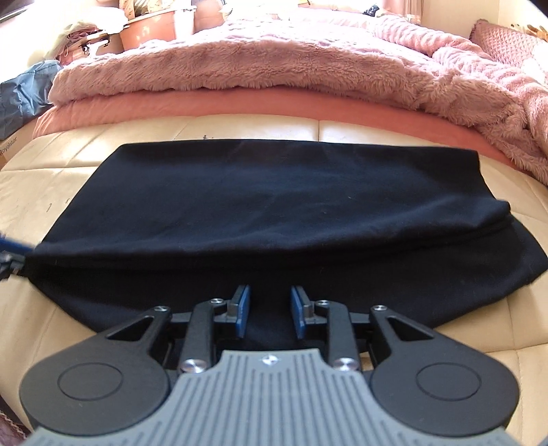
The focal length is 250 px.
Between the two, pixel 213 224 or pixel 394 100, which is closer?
pixel 213 224

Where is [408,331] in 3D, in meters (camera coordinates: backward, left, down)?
(-0.070, -0.045, 0.033)

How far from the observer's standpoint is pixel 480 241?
0.156 m

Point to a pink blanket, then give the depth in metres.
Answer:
(274, 65), 0.358 metres

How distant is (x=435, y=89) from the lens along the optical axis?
31.6 cm

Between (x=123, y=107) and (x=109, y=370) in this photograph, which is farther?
(x=123, y=107)

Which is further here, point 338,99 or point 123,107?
point 123,107

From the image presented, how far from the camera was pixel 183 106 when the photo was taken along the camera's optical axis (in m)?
0.399

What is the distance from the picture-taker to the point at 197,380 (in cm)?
4.9

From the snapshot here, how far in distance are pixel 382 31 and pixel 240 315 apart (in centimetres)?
177.2

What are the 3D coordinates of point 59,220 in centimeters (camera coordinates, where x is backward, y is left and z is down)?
(-18.6, 20.9, -1.0)

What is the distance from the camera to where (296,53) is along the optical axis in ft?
1.151

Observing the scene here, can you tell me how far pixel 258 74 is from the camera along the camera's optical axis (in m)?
0.367

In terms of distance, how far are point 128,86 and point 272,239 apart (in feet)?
1.744

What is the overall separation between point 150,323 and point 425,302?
0.491 feet

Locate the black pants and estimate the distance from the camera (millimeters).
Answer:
[260,209], 181 millimeters

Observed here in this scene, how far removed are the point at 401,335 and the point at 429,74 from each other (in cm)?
46.9

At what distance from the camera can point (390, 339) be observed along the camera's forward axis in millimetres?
63

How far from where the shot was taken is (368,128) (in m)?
0.329
